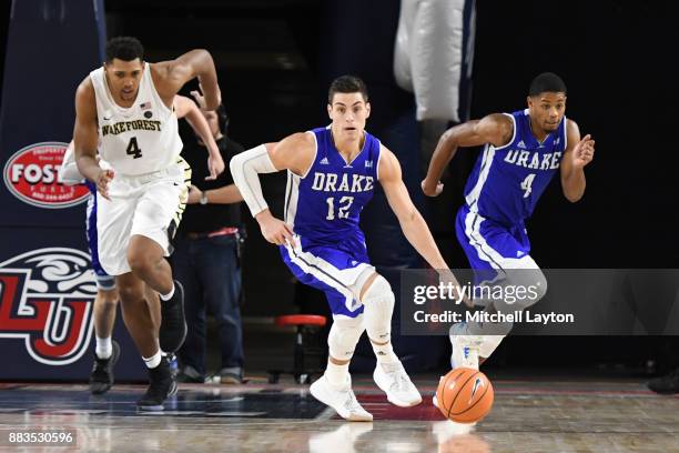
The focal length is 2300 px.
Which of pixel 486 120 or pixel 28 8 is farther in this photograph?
pixel 28 8

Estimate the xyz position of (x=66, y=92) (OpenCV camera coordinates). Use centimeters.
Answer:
(-190, -93, 1598)

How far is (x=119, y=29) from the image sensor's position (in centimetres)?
2773

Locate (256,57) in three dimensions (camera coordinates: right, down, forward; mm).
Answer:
(-1374, -2812, 38187)

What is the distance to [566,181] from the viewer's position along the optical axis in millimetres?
13609

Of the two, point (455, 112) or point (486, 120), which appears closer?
point (486, 120)

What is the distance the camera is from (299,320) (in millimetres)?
16875

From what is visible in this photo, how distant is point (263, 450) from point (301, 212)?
8.72 feet

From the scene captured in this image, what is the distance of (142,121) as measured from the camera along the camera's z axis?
12898mm

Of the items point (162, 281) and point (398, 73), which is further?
point (398, 73)

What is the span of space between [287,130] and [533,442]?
2958cm

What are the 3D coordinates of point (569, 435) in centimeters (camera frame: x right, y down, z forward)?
(108, 98, 1080)

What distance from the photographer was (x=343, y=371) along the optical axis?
1202 centimetres

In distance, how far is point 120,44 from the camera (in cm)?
1245

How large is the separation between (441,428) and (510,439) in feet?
2.63

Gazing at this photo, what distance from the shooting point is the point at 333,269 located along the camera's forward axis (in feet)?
38.7

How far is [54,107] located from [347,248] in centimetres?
438

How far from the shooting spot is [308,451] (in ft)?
31.6

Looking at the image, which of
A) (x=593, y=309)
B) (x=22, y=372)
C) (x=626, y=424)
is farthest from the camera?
(x=593, y=309)

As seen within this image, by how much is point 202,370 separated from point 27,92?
2.34 meters

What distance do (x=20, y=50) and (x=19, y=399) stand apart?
3.23 metres

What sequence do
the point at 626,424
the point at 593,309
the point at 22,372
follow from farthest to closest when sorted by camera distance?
the point at 593,309, the point at 22,372, the point at 626,424

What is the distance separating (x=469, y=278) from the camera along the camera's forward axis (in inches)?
790
